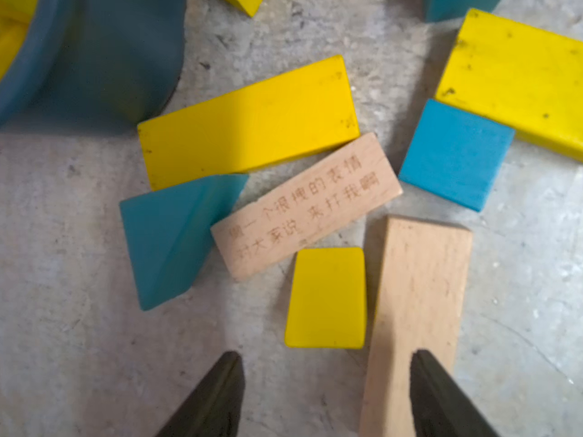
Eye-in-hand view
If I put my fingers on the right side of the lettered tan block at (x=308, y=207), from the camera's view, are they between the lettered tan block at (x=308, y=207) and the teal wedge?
no
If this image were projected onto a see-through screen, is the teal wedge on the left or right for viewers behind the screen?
right
